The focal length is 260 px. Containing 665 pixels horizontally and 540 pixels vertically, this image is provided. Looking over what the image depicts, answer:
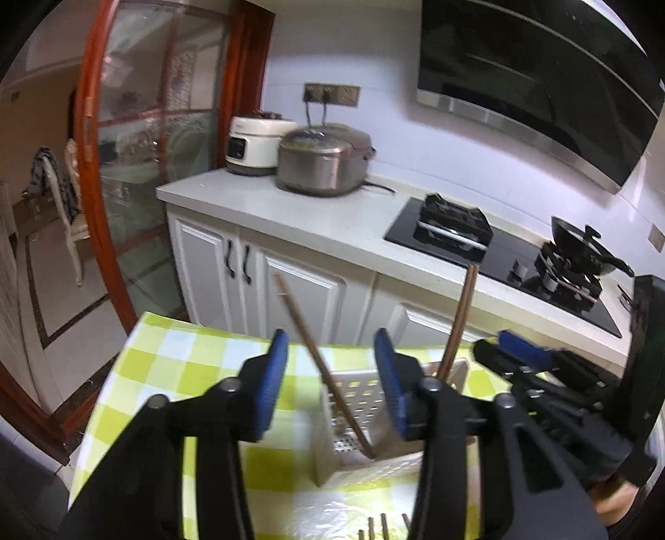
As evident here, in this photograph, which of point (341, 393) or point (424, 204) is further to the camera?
point (424, 204)

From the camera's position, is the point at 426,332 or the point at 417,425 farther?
the point at 426,332

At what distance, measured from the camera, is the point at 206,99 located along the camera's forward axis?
2.878 feet

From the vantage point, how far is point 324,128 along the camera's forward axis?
27.88 inches

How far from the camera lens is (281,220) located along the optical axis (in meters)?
0.569

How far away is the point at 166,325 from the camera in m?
0.373

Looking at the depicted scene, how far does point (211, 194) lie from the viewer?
0.687m

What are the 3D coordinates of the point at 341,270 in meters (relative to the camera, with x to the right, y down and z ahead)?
(0.022, -0.008, 0.578)

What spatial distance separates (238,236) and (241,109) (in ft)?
2.649

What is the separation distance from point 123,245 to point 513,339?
116.9 centimetres

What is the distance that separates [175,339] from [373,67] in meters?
1.098

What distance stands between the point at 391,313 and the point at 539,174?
82.3cm

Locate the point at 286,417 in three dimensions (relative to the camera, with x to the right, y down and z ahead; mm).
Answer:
(-58, 185, 290)

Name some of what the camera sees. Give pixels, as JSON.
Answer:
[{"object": "white basket", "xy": [415, 461]}]

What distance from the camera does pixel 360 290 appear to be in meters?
0.583

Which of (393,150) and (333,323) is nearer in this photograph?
(333,323)

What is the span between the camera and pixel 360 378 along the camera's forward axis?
20.3 centimetres

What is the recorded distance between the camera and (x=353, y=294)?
59.7cm
